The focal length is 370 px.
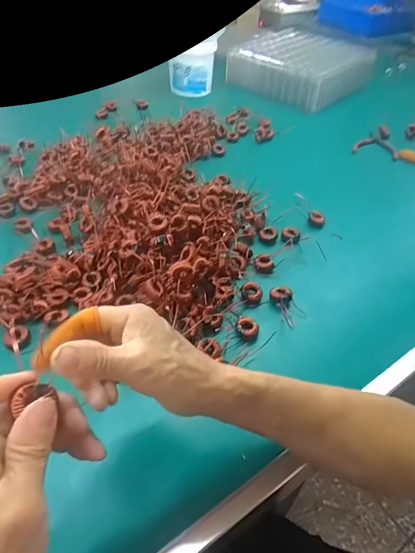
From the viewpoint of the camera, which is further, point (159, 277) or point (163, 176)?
point (163, 176)

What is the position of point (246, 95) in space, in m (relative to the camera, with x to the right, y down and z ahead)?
(0.100, -0.460, 0.940)

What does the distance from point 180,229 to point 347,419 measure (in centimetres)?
29.8

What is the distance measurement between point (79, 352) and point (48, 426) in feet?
0.147

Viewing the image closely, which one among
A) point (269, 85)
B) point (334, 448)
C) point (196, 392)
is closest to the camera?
point (196, 392)

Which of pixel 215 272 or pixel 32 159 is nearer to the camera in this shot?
pixel 215 272

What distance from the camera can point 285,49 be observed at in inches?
37.64

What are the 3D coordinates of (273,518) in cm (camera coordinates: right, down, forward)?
(7.2, 26.3, 40.2)

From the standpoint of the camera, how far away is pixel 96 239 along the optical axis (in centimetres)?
51.6

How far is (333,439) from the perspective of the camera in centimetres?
30.0

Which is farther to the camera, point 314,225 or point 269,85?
point 269,85

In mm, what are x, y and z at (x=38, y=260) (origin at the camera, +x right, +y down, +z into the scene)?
(-221, -21, 485)

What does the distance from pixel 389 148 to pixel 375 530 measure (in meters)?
0.885

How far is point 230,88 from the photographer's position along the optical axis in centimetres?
98.1

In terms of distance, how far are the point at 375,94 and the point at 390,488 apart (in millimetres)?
841

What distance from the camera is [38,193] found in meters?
0.593

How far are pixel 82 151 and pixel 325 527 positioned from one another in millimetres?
1003

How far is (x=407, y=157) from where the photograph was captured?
2.340 feet

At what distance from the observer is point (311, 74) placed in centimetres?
84.0

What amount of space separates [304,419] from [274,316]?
0.172 metres

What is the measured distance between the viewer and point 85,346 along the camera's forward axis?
23.8 cm

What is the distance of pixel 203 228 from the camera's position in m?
0.510

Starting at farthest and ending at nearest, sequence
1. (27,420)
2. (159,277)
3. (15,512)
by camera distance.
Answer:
(159,277) > (27,420) > (15,512)
